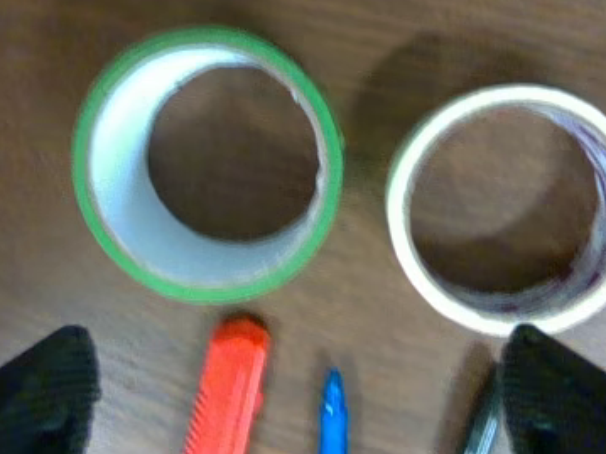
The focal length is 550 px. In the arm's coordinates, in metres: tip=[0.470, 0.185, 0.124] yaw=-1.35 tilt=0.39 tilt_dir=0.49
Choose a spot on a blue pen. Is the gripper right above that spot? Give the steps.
Blue pen: pixel (335, 410)
Where the gripper would land: (338, 215)
Error right in the picture: about 0.000 m
Error up in the picture: about -0.083 m
Picture right, in the arm's axes = (cos(yaw), sin(yaw)) = (cos(-1.35), sin(-1.35)) = (0.219, -0.976)
Picture up, in the arm's axes = (-sin(yaw), cos(yaw)) = (0.976, 0.219)
Move = error right * picture right + error up * picture up = 0.000 * (0.219, -0.976) + (-0.083) * (0.976, 0.219) = (-0.081, -0.018) m
Goal = tip + move = (0.470, 0.185) + (-0.081, -0.018) = (0.389, 0.167) m
Distance to move = sqrt((-0.081)^2 + (-0.018)^2) = 0.083 m
Lined up (within 0.02 m)? 0.083 >= 0.02, so no
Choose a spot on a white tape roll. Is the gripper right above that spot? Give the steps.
White tape roll: pixel (557, 302)
Where the gripper would land: (338, 215)
Error right in the picture: about 0.083 m
Error up in the picture: about -0.028 m
Picture right, in the arm's axes = (cos(yaw), sin(yaw)) = (cos(-1.35), sin(-1.35)) = (0.219, -0.976)
Picture up, in the arm's axes = (-sin(yaw), cos(yaw)) = (0.976, 0.219)
Move = error right * picture right + error up * picture up = 0.083 * (0.219, -0.976) + (-0.028) * (0.976, 0.219) = (-0.009, -0.087) m
Goal = tip + move = (0.470, 0.185) + (-0.009, -0.087) = (0.461, 0.098) m
Distance to move = sqrt((-0.009)^2 + (-0.087)^2) = 0.087 m
Lined up (within 0.02 m)? 0.087 >= 0.02, so no
